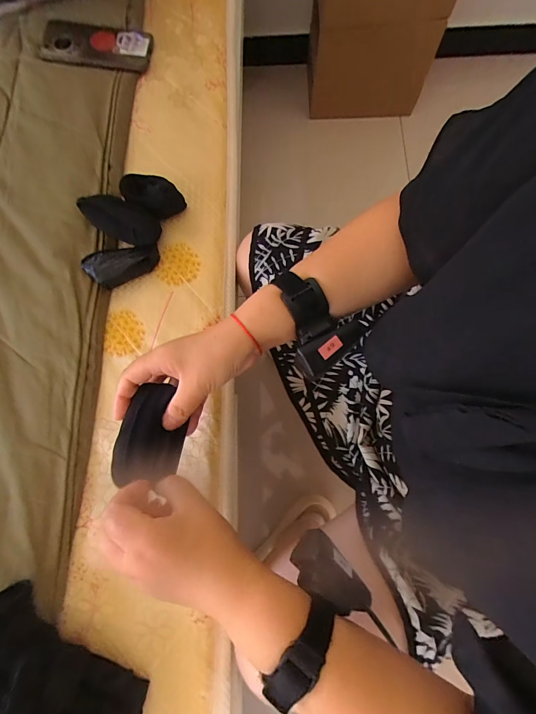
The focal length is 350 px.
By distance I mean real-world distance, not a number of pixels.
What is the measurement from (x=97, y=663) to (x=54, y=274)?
44.1cm

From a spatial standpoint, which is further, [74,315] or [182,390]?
[74,315]

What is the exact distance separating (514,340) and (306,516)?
2.085 feet

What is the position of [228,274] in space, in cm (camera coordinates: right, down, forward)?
(-5.5, -11.5, 48.7)

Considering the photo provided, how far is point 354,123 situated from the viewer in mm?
1016

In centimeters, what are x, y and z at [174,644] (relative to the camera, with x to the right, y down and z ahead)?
(-9.6, 29.5, 36.1)

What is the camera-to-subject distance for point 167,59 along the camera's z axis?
54.2 centimetres

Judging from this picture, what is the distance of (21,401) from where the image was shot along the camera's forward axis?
41.1 centimetres

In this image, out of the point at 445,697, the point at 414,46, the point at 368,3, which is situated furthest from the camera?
the point at 414,46

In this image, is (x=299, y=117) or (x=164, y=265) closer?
(x=164, y=265)

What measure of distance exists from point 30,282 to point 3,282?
0.034 metres

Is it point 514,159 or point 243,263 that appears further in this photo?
point 243,263

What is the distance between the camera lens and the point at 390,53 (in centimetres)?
89.4

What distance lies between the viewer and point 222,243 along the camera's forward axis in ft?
1.615

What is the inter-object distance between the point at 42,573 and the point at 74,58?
0.690 m

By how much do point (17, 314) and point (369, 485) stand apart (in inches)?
19.29

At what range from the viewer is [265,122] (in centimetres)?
99.6

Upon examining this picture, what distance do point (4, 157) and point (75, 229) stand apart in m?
0.162

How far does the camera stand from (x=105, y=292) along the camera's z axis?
1.548ft

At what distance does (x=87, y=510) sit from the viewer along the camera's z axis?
400 millimetres

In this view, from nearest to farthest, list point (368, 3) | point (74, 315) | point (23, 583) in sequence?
point (23, 583) → point (74, 315) → point (368, 3)

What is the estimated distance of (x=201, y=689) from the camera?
350 millimetres

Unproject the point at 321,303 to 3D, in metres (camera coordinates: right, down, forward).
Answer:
(0.050, -0.050, 0.327)
